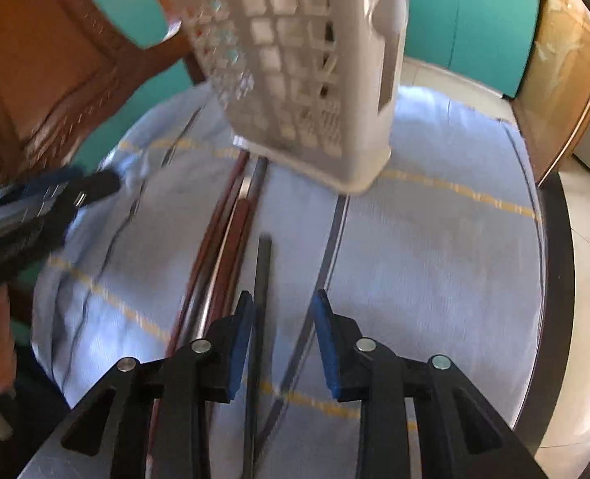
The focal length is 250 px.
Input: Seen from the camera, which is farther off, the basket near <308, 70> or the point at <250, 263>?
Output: The point at <250, 263>.
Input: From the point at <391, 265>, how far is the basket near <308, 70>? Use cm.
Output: 11.5 cm.
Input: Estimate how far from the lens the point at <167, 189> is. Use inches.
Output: 7.4 in.
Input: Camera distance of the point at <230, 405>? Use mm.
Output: 116 mm.
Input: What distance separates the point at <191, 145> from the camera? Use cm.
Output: 21.1 cm.
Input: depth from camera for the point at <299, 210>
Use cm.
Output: 16.9 cm.
